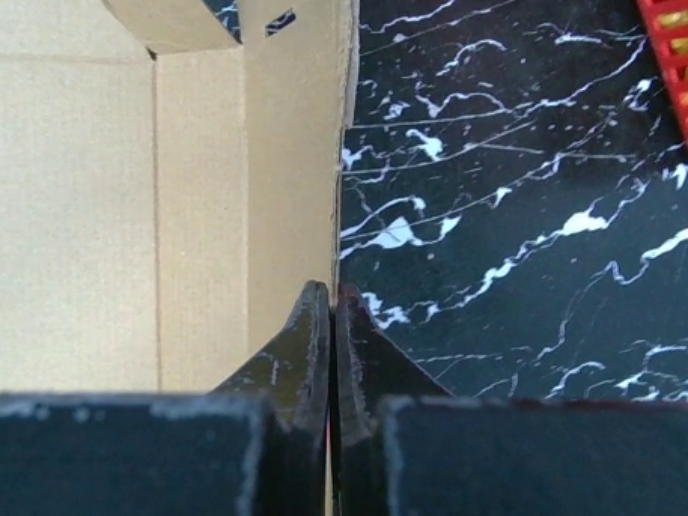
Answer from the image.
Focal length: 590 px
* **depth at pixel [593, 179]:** 13 in
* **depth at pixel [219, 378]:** 11 in
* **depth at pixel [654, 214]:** 13 in
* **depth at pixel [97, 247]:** 10 in
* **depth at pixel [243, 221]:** 11 in
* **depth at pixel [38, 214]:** 10 in
